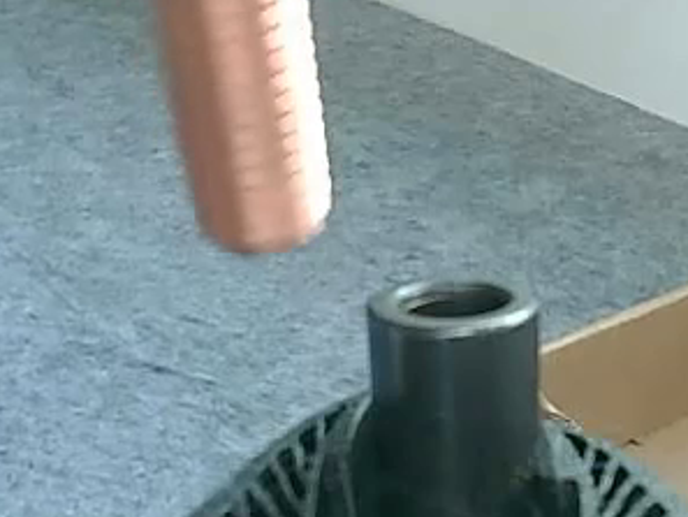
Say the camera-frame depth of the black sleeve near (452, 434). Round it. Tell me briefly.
Approximately 11 cm.
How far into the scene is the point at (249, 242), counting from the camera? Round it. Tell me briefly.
Approximately 7 cm.
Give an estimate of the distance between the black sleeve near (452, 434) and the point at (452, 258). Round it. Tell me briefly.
Estimated: 29 cm.
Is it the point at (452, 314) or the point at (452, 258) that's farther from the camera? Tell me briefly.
The point at (452, 258) is farther.
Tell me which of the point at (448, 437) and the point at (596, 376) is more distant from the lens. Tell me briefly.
I'd go with the point at (596, 376).
